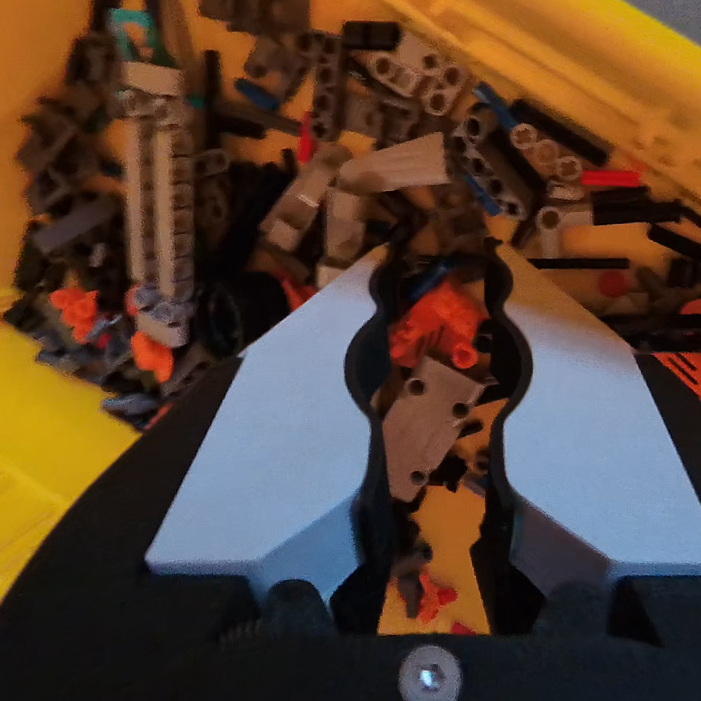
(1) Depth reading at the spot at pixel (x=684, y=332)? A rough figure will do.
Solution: 131 millimeters
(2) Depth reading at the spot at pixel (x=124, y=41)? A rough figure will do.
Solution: 170 millimeters
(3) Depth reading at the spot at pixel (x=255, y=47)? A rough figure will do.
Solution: 159 millimeters
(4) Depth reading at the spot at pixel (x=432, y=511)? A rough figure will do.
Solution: 213 millimeters
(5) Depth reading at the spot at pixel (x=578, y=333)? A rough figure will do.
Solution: 94 millimeters
